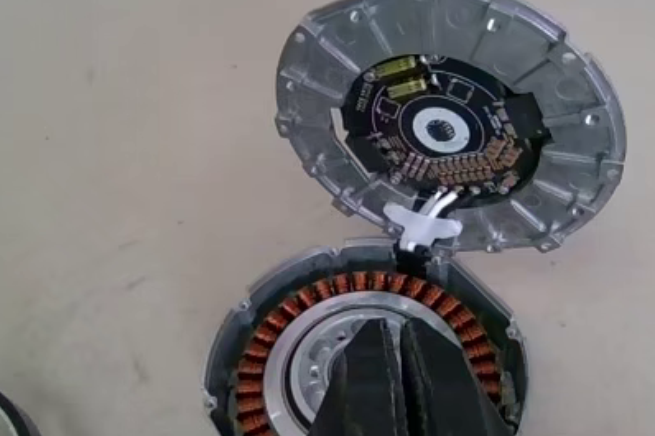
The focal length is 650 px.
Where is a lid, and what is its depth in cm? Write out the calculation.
Position in the image: (448, 112)
Edges: (277, 114), (621, 114)
Size in pixels = 621 - 277 = 344 px
Real size ≈ 9.0 cm
Distance = focal length × real size / size in pixels = 650 × 9.0 / 344 = 17.0 cm
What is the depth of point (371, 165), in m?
0.193
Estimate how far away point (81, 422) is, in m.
0.204
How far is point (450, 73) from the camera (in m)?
0.159
